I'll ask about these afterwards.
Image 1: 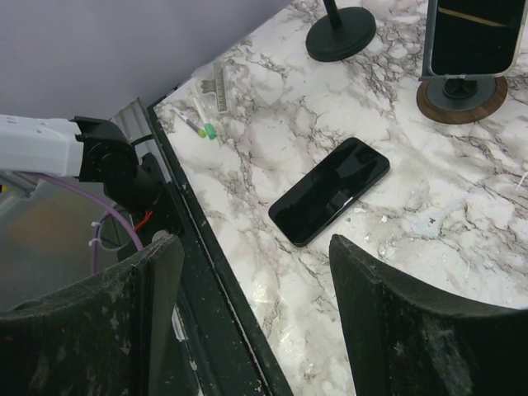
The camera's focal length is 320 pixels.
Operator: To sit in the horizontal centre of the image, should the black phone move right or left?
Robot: left
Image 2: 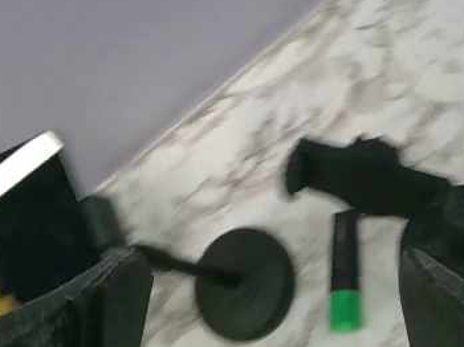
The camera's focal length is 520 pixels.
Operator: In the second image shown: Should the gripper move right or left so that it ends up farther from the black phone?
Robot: right
